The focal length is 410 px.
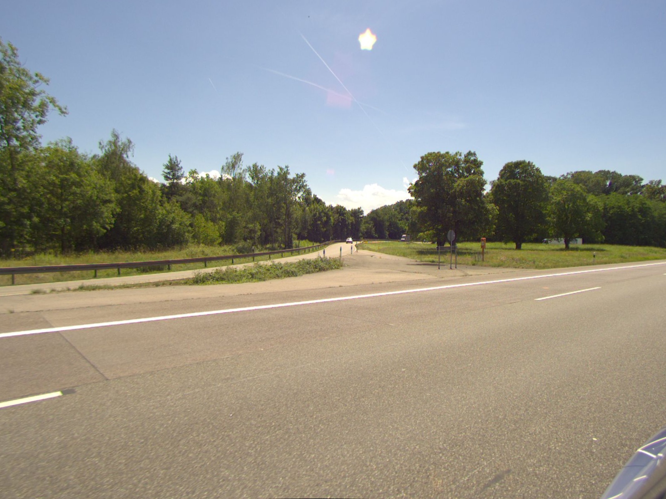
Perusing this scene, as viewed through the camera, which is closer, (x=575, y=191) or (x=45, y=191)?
(x=45, y=191)

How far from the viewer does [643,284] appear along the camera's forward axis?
16.3 metres

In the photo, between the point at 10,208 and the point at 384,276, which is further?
the point at 10,208

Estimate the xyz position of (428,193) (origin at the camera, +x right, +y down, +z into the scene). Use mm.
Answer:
(11524, -6563, 50258)

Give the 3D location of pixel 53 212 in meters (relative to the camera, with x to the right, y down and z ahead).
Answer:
(-21.66, -2.76, 31.22)

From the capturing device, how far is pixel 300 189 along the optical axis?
63.5 meters

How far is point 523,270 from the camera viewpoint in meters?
24.6

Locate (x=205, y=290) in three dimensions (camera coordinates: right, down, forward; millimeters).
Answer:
(-4344, 1330, 13941)

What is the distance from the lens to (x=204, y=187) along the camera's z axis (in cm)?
7037

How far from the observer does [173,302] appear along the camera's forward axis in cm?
1089

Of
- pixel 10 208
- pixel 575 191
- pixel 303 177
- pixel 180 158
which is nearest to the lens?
pixel 10 208

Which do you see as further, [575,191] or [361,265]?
[575,191]

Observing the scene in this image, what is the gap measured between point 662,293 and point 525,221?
70548mm

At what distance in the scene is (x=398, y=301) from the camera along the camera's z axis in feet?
36.7

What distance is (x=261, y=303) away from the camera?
10.8m

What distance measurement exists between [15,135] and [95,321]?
91.0 feet

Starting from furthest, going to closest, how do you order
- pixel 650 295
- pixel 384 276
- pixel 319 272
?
pixel 319 272
pixel 384 276
pixel 650 295

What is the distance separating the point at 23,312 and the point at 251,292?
235 inches

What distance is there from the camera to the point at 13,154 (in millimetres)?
28495

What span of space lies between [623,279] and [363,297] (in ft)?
44.6

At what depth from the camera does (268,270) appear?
64.9ft

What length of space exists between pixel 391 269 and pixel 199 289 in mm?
13829

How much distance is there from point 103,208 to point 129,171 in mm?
7197
